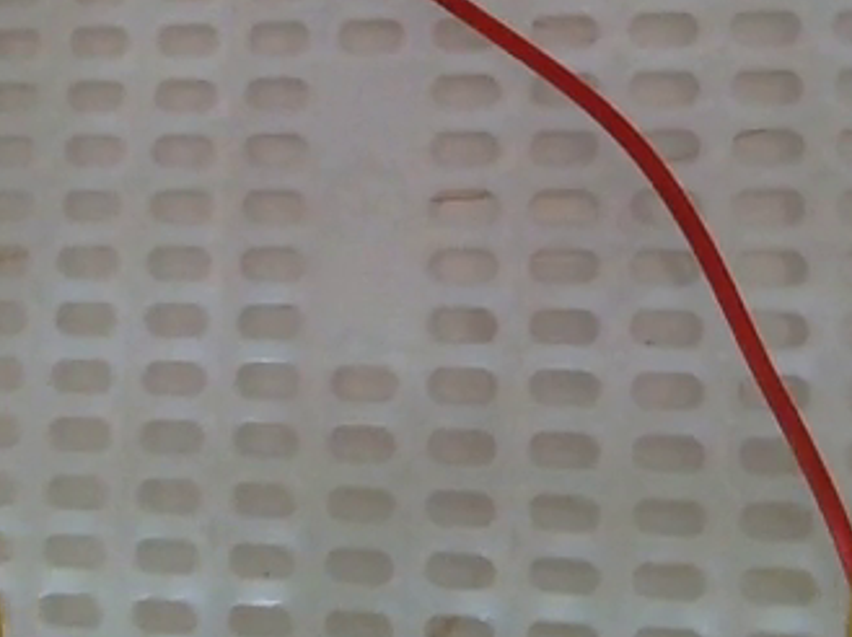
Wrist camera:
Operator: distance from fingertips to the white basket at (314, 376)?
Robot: approximately 7.3 cm
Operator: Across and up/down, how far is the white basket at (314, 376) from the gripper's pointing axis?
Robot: left by 1.7 cm, down by 2.2 cm
